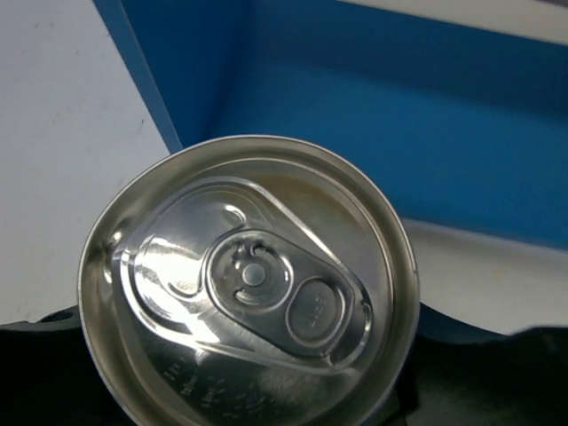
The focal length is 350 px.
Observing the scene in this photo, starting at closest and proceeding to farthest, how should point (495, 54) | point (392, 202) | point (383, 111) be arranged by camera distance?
point (392, 202)
point (383, 111)
point (495, 54)

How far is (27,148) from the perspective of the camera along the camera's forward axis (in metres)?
0.27

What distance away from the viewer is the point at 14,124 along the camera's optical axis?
0.894ft

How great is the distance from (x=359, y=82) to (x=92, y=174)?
225 millimetres

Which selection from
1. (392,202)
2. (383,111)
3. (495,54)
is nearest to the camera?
(392,202)

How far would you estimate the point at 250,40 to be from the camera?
11.71 inches

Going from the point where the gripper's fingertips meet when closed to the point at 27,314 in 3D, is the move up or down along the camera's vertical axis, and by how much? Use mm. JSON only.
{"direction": "down", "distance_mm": 48}

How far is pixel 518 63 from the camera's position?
306 millimetres

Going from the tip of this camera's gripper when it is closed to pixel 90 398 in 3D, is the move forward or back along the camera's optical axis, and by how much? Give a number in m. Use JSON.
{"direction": "back", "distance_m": 0.120}

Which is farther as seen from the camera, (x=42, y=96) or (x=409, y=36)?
(x=409, y=36)

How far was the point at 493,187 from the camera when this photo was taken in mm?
264

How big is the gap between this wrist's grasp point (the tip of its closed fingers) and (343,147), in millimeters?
147

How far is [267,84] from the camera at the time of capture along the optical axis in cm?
28.4

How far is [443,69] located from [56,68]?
33.2cm

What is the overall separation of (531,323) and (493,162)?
12.1cm

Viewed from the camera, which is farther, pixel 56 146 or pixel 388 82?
pixel 388 82

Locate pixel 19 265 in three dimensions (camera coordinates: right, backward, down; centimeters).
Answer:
(-18.1, -23.6, 3.5)

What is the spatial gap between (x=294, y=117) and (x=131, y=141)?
12.9 cm

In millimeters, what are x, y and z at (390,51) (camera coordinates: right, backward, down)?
(95, -303, -143)

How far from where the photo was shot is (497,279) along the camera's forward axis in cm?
25.0

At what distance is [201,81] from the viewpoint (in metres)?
0.23

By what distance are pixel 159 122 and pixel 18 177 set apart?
139 millimetres

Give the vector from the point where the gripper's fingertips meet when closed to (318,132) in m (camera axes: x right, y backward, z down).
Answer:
(0.034, -0.122, -0.082)

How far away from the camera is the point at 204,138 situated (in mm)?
261

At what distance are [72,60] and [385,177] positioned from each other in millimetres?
281

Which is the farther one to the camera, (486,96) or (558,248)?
(486,96)

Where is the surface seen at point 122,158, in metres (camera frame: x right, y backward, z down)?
(-0.124, -0.267, -0.044)
